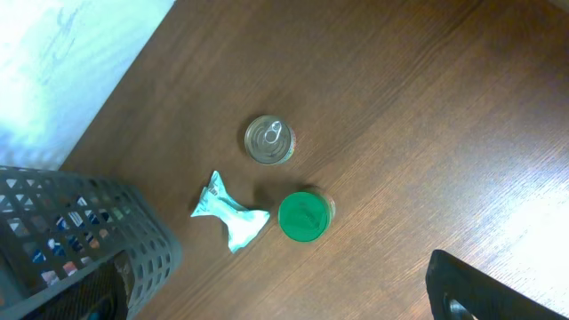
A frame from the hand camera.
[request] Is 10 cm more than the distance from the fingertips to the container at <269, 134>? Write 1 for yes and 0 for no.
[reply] 0
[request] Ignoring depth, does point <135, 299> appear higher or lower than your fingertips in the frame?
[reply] Lower.
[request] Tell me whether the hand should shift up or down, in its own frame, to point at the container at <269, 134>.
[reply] Down.
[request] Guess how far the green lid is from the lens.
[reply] Roughly 37.2 cm.
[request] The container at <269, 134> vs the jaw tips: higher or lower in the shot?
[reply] Higher.
